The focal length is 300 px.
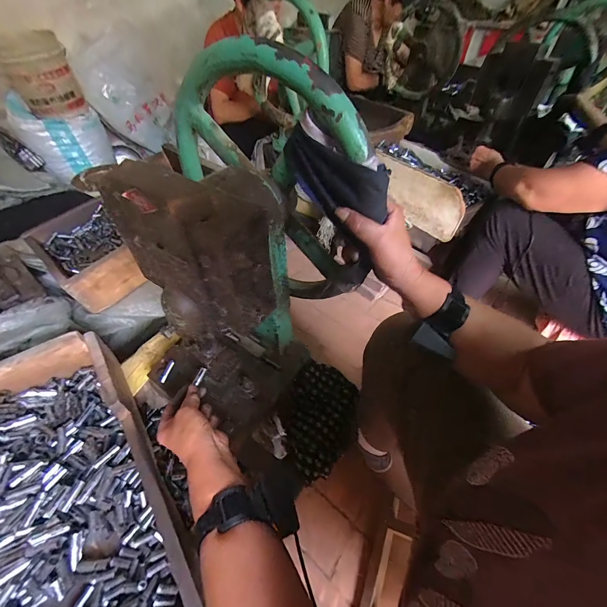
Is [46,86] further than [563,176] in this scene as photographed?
Yes

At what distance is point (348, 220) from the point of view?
34.5 cm

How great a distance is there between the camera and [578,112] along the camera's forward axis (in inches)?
40.39

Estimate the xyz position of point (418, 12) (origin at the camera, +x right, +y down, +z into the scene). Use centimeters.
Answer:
(41.9, -106.4, 109.1)

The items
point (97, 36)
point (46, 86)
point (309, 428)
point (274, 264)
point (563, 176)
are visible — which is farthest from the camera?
point (97, 36)

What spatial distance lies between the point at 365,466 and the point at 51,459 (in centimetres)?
66.9

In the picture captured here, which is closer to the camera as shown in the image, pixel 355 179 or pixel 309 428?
pixel 355 179

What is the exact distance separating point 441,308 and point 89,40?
174.4 cm

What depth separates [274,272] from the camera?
435 millimetres

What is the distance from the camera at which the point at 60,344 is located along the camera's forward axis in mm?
475

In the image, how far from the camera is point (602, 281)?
0.688m

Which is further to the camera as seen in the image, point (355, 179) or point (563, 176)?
point (563, 176)

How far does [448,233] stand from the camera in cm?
84.3

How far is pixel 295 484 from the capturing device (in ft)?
1.484

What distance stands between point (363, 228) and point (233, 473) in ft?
1.039

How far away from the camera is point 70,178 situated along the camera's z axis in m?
1.269

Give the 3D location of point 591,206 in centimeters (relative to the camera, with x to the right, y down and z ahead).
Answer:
(64.4, -21.8, 66.9)

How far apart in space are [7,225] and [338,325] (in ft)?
4.234

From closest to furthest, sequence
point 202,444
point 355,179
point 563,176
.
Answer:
point 355,179
point 202,444
point 563,176

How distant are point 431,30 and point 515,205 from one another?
895mm

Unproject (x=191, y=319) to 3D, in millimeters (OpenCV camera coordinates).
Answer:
(-141, 20, 375)

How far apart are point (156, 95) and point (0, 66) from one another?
53.6 cm

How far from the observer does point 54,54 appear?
1.005 m
